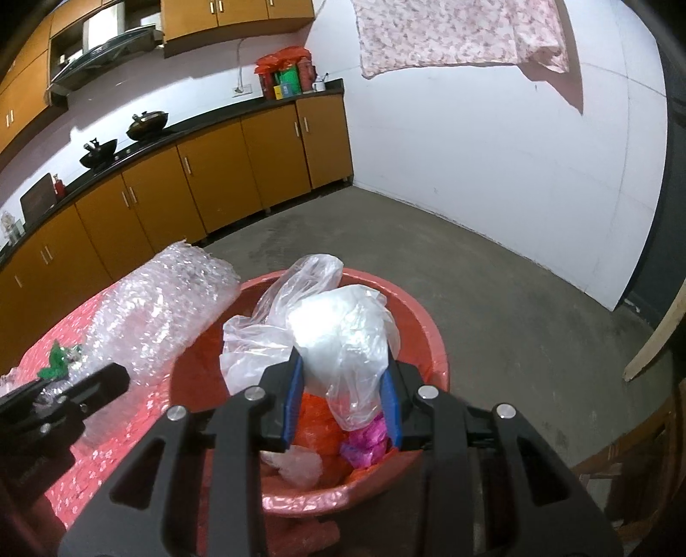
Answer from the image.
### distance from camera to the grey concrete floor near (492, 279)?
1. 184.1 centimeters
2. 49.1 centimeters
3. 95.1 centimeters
3

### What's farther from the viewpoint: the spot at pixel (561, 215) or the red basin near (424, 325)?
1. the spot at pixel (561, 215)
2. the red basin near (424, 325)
1

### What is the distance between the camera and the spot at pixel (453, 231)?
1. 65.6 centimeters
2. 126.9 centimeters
2

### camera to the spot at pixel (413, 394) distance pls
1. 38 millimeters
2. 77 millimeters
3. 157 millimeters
2

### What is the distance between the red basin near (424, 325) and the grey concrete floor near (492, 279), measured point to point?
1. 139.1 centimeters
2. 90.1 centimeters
2

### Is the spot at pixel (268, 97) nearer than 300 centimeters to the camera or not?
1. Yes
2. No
1

